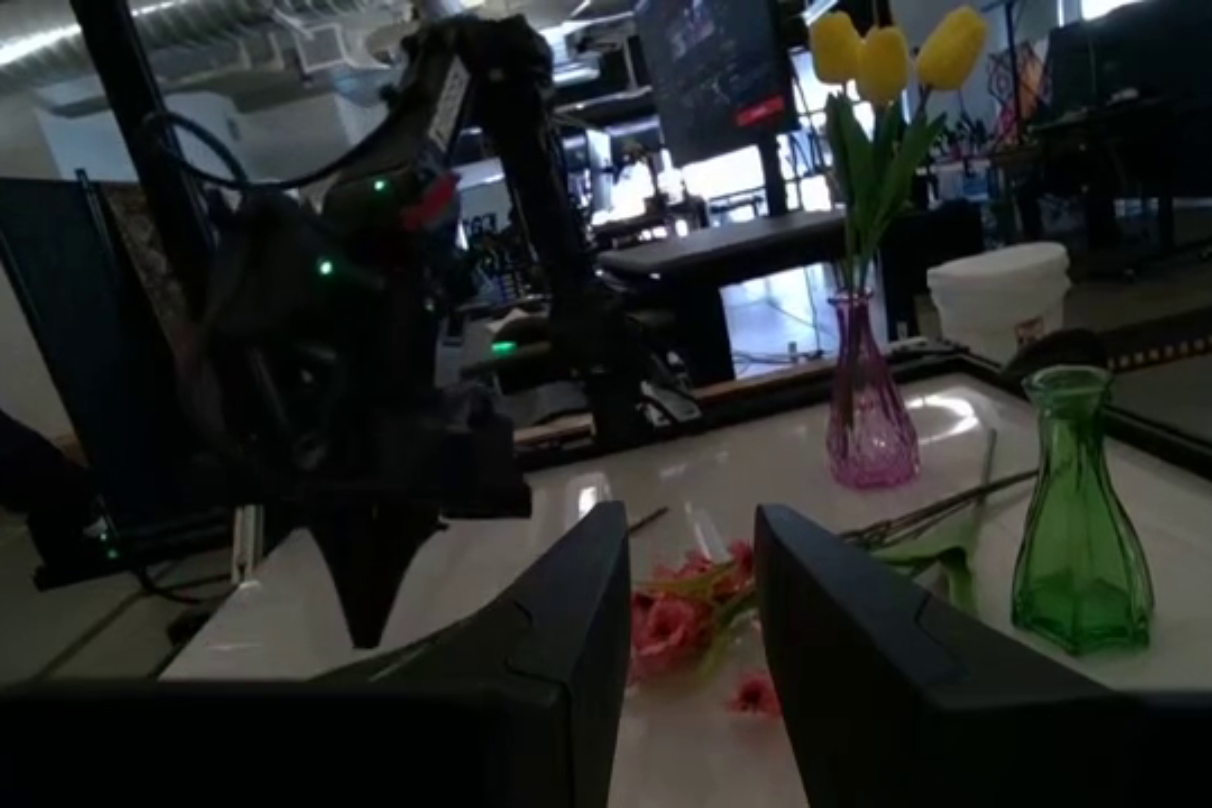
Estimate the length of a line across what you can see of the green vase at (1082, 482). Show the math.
Physical size ~ 13.4 cm
Edge pixels: (1082, 369), (1082, 654)
Size in pixels = 654 - 369 = 285 px
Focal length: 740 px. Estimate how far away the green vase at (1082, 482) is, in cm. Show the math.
Depth = focal length * physical size / size in pixels = 740 * 13.4 / 285 = 34.8 cm
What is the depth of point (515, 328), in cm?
127.1
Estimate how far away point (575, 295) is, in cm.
70.3
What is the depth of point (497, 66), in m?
0.593
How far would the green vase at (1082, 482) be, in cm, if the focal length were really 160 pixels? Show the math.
Depth = focal length * physical size / size in pixels = 160 * 13.4 / 285 = 7.5 cm
